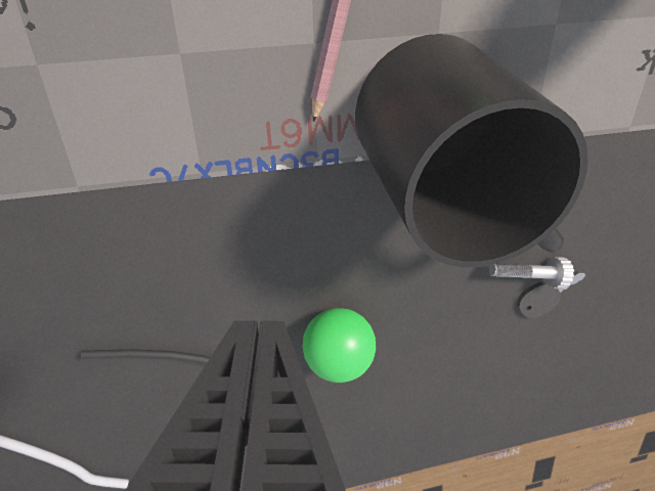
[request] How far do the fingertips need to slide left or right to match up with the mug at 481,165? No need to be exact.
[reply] Right by 9 centimetres.
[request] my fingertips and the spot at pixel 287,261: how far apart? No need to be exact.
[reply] 18 centimetres.
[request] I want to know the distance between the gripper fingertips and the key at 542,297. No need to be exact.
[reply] 28 centimetres.
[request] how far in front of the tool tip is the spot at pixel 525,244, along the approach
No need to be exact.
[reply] 9 centimetres.
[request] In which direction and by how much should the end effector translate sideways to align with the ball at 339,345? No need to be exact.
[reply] Right by 2 centimetres.
